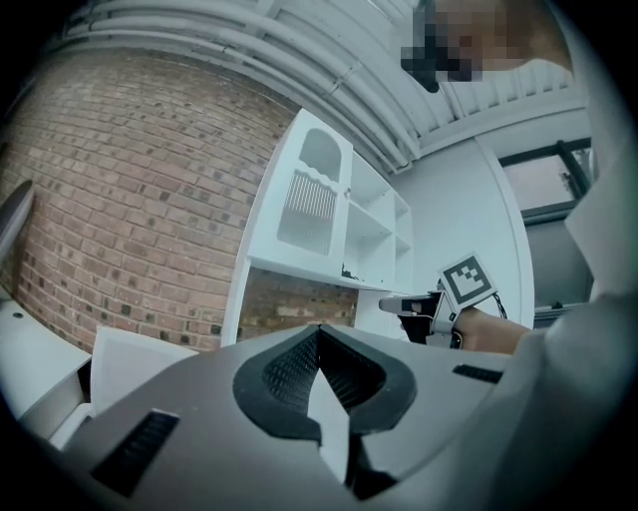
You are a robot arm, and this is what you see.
Between the point at (x=350, y=339) and the point at (x=424, y=273), the lens is nearest to the point at (x=350, y=339).
As the crow flies, the point at (x=312, y=131) to the point at (x=424, y=273) is 1.254 meters.
The point at (x=403, y=234) has a depth from the camera of 1.021 meters.
